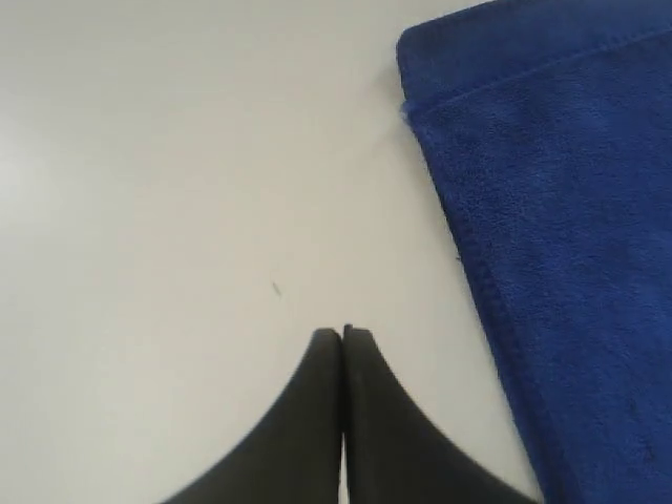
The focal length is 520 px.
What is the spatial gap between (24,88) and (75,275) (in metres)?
0.098

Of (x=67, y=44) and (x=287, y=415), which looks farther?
(x=67, y=44)

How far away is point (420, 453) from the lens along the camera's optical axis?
0.070 m

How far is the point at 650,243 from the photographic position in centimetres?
21.3

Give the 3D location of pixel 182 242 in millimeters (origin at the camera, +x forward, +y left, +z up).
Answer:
(222, 65, -6)

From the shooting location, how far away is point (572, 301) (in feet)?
0.678

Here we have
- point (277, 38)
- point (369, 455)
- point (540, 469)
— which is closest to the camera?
point (369, 455)

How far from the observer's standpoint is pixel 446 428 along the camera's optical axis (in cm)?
19.8

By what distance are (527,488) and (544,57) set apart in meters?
0.182

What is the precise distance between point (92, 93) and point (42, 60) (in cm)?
3.3

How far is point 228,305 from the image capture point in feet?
0.701

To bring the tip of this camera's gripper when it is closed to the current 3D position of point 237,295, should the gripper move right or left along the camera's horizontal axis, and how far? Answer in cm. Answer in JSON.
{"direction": "left", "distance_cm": 4.2}

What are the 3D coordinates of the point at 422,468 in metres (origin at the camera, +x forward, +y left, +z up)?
(0.066, -0.011, -0.030)

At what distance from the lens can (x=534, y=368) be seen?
19.9 cm

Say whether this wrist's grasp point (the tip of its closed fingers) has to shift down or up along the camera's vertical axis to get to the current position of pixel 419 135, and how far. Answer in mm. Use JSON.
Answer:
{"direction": "up", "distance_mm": 73}

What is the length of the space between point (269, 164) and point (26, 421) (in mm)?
140

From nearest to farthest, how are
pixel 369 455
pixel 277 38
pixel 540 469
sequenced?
pixel 369 455
pixel 540 469
pixel 277 38

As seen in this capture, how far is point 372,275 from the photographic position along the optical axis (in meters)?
0.216

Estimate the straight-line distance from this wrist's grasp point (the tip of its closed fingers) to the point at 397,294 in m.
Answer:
0.097

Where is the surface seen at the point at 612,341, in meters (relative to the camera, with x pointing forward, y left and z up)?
(0.202, -0.108, -0.044)

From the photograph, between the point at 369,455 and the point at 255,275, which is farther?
the point at 255,275

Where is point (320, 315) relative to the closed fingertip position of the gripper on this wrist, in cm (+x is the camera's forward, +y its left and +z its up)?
(9.2, 0.7, -0.4)

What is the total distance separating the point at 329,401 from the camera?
0.277ft

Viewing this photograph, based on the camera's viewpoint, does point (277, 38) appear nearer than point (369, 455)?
No

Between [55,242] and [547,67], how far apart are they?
0.758 ft

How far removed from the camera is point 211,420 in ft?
0.657

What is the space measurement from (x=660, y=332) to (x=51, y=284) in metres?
0.246
